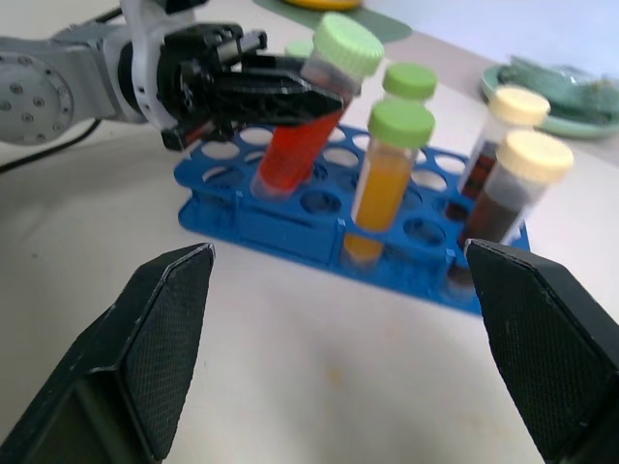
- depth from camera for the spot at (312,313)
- Roughly 245 mm.
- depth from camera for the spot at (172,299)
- Roughly 73 mm.
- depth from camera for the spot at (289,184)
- Roughly 246 mm.
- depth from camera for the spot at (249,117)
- Roughly 208 mm.
